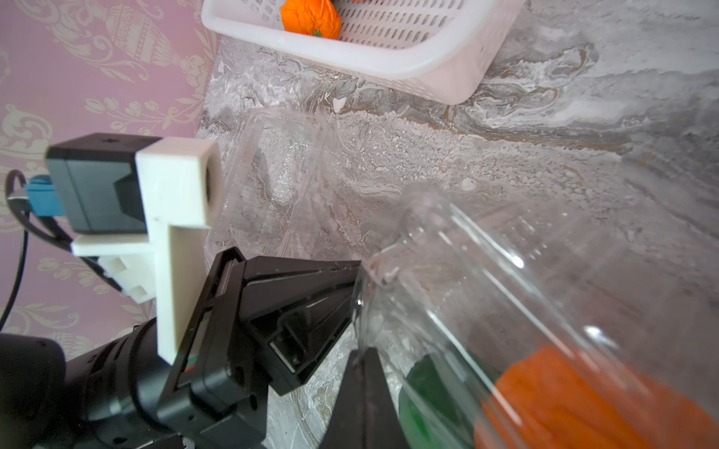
[request] How far back from point (586, 193) is point (539, 45) along the optical axis?
[A] 0.053 m
[B] 0.029 m
[reply] [B] 0.029 m
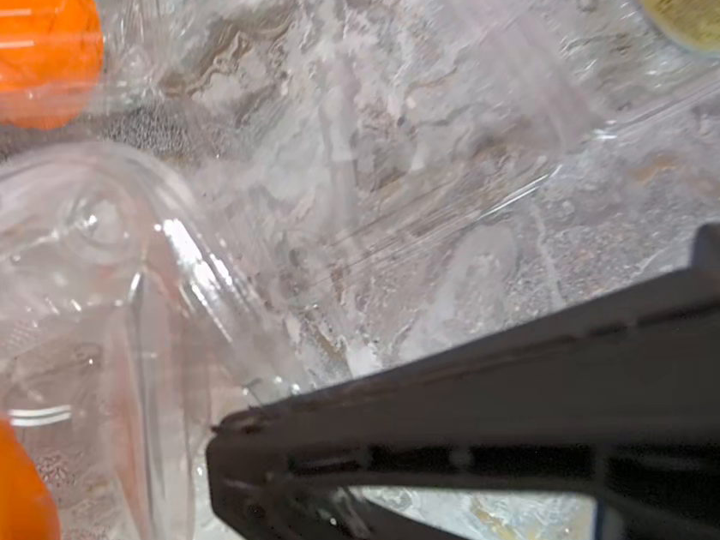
[request] How far back from point (537, 349) is point (221, 132) along the optical axis?
[A] 0.340 m
[B] 1.338 m
[C] 0.171 m
[D] 0.674 m
[reply] [C] 0.171 m
